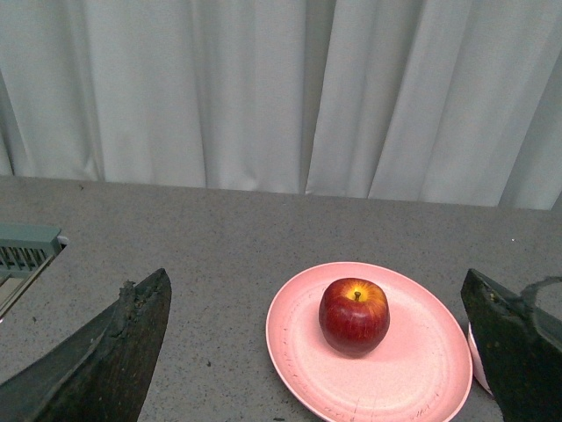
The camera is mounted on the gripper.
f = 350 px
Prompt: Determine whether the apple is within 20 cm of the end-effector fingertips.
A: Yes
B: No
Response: B

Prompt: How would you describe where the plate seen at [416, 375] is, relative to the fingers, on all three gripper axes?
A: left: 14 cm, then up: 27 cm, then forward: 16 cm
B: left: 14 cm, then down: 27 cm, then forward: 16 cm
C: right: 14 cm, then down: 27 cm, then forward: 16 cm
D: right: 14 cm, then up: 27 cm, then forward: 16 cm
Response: C

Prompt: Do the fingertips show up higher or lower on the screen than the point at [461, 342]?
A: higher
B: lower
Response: A

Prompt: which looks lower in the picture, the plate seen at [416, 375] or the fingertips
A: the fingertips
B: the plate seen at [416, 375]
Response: B

